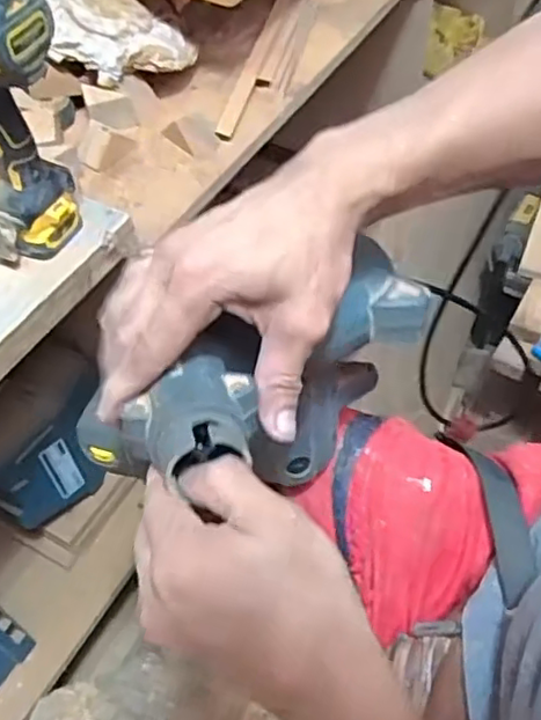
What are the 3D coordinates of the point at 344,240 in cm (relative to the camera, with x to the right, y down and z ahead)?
(3.5, -5.7, 34.0)

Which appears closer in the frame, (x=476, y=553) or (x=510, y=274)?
(x=476, y=553)

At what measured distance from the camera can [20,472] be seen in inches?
35.45

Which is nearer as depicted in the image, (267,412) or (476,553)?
(267,412)

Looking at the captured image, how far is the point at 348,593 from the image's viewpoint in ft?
0.919

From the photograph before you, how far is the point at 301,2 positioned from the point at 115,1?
32.3 cm

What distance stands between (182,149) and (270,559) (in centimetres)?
71.5

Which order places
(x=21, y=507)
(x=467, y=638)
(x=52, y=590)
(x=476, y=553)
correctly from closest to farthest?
1. (x=467, y=638)
2. (x=476, y=553)
3. (x=21, y=507)
4. (x=52, y=590)

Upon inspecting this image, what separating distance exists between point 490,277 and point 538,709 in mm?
1207

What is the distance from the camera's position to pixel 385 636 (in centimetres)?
49.5

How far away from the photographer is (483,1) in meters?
1.955

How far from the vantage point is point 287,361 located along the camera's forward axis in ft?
1.119

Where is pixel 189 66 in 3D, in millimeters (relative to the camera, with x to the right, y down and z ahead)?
(-111, -398, 971)

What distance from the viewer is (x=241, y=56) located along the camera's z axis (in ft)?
3.474

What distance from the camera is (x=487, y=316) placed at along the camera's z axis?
1504 mm

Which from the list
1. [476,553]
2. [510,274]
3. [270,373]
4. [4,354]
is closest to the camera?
[270,373]

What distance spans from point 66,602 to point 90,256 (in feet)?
1.976

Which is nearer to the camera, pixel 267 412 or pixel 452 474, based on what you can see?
pixel 267 412

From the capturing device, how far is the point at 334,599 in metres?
0.277

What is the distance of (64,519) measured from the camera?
0.989 meters

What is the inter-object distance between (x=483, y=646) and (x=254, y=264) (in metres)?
0.273

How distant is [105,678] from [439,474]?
500 mm

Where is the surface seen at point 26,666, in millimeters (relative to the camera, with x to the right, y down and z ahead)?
(-326, 409, 932)
